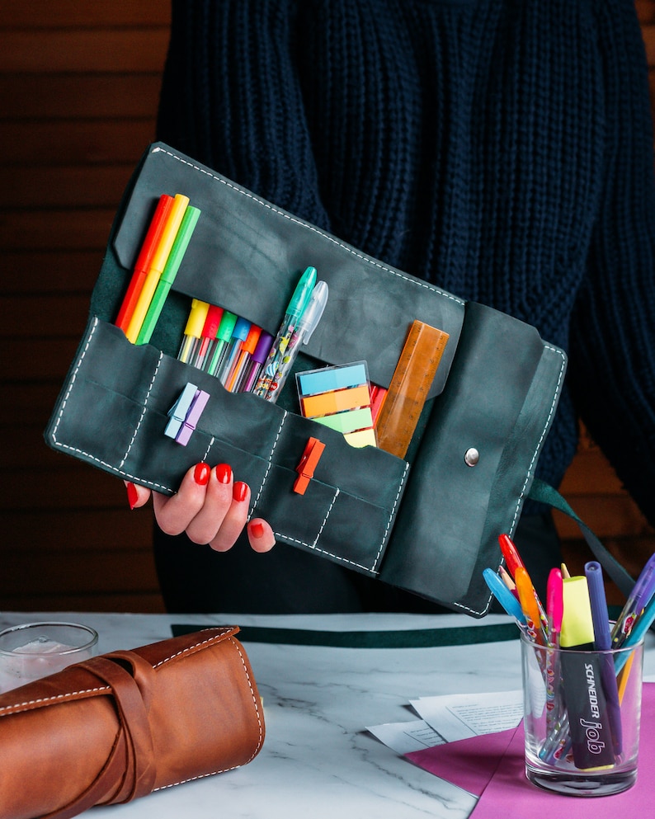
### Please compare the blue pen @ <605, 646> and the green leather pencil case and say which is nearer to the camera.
the blue pen

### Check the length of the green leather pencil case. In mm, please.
329 millimetres

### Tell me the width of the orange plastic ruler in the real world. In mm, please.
27 millimetres

